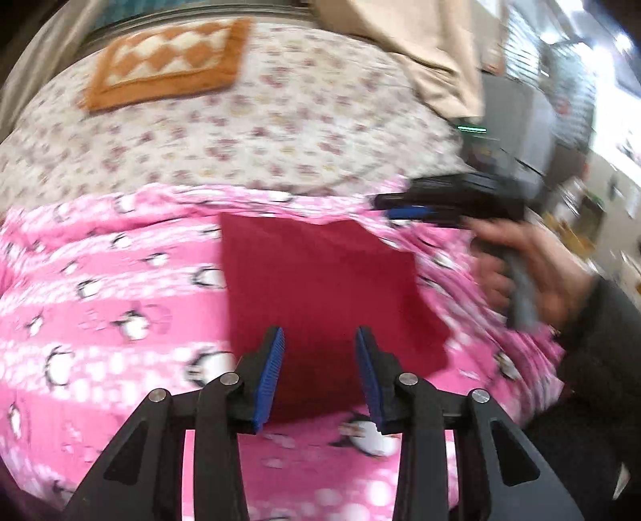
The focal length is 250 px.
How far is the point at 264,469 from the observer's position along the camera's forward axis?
4.99 inches

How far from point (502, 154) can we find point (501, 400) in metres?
0.831

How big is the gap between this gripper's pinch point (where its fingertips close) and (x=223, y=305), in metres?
0.157

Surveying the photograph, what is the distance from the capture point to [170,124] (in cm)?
39.4

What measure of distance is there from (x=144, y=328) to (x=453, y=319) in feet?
1.147

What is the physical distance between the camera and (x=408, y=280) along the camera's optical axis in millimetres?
286

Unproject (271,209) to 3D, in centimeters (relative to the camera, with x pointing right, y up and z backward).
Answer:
(-9.6, 11.7, -46.5)

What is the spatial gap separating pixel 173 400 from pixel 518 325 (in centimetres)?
23.0

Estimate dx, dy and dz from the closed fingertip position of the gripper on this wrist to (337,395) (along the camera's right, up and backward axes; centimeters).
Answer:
(1.4, -6.9, -5.3)

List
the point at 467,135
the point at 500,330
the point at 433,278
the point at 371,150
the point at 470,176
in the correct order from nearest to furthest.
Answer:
the point at 470,176, the point at 500,330, the point at 433,278, the point at 371,150, the point at 467,135

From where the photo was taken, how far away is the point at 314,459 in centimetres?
14.2

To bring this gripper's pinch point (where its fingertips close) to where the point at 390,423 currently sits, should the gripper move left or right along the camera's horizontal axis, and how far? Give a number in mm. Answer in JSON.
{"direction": "right", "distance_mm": 22}

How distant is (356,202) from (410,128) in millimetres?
319

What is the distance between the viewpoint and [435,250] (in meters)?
0.410

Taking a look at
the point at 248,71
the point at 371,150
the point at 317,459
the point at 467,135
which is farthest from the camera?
the point at 467,135

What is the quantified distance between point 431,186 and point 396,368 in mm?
175

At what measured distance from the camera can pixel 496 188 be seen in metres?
0.163

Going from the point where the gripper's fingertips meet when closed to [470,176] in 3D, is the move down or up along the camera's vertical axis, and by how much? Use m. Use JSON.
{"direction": "up", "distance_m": 0.115}

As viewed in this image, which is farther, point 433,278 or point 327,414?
point 433,278

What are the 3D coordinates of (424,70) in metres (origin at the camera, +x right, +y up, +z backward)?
(0.323, 0.619, -0.530)

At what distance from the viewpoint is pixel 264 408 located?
7.3 centimetres

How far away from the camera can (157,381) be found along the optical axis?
160 mm

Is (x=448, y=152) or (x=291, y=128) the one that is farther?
(x=448, y=152)

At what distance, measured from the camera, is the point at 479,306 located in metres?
0.283

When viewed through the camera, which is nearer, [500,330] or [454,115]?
[500,330]

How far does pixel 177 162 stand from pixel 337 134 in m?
0.378

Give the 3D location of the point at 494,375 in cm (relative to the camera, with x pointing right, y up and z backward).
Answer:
(19.0, -11.7, -20.2)
